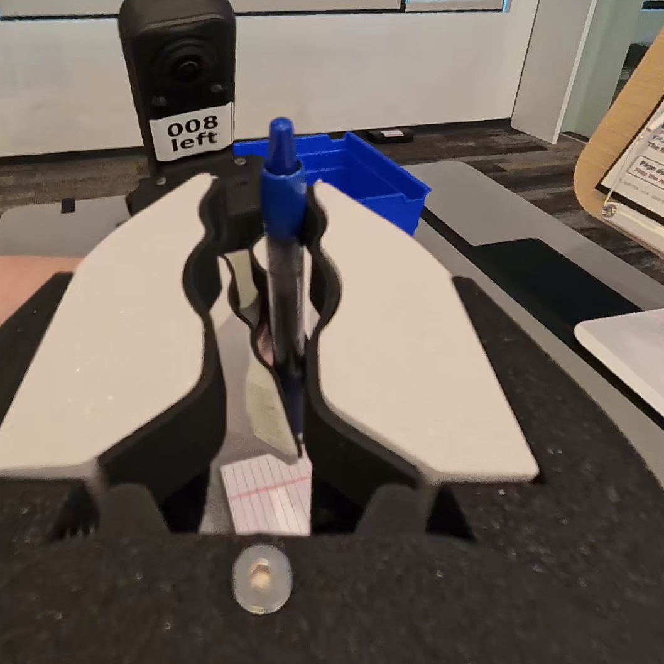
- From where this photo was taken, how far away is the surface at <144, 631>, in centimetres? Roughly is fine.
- I'd estimate 5 cm.
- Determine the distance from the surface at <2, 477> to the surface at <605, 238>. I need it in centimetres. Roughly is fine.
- That's roughly 254 cm.
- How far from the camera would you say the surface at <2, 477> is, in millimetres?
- I'd say 61 mm.
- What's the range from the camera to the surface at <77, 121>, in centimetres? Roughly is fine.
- I'd say 241 cm.
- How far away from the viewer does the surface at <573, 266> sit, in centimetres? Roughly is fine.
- About 64 cm.
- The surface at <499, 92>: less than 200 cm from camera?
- No
